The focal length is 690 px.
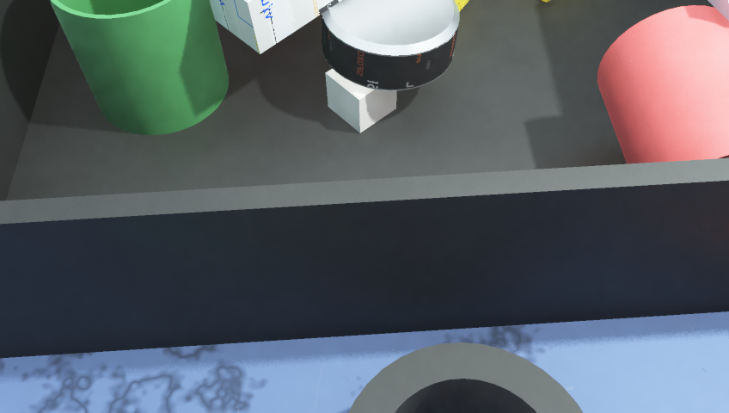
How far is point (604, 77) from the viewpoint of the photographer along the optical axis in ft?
1.28

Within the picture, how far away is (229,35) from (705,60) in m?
0.32

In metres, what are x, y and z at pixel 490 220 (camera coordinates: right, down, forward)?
(0.053, 0.006, 0.288)

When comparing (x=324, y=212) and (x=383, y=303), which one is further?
(x=383, y=303)

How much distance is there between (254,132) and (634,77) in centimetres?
23.3

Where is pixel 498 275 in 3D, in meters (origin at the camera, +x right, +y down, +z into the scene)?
(0.063, 0.033, 0.326)

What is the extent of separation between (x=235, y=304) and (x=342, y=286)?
0.174ft

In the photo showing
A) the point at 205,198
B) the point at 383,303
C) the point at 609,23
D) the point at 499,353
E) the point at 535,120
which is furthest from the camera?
the point at 609,23

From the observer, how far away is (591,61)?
1.591 ft

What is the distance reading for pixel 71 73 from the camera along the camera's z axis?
0.49 metres

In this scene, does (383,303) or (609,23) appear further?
(609,23)

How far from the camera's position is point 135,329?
34.8 cm

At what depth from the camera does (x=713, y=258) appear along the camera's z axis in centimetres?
32.5

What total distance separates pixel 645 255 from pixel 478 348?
0.09 m

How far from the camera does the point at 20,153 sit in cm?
44.4

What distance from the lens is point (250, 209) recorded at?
0.27 metres

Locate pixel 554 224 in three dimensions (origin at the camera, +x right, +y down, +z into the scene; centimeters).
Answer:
(8.1, 0.8, 29.3)

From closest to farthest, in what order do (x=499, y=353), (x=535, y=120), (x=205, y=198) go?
(x=205, y=198), (x=499, y=353), (x=535, y=120)

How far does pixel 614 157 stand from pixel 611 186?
0.17 metres

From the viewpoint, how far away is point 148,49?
396mm

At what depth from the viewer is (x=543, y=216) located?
0.943 ft

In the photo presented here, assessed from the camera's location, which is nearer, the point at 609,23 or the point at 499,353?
the point at 499,353

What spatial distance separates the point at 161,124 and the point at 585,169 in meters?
0.28
